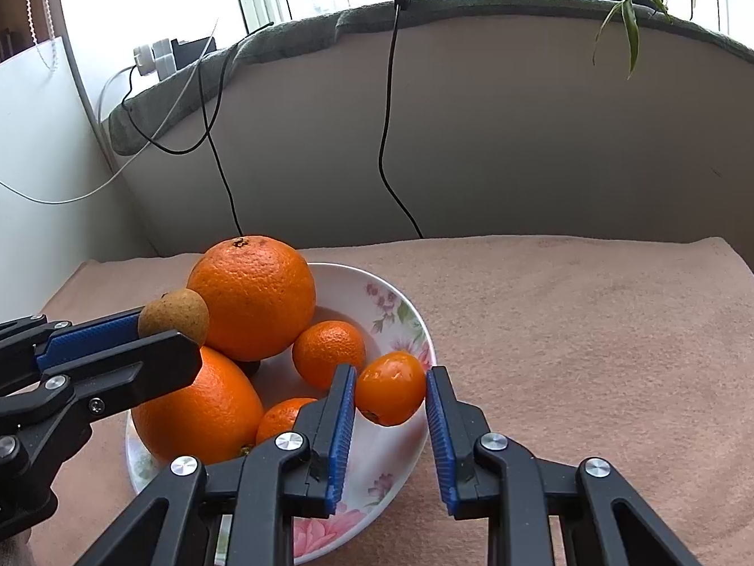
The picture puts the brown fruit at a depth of 10.0 cm.
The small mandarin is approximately 2.7 cm in width.
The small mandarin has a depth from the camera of 11.3 cm.
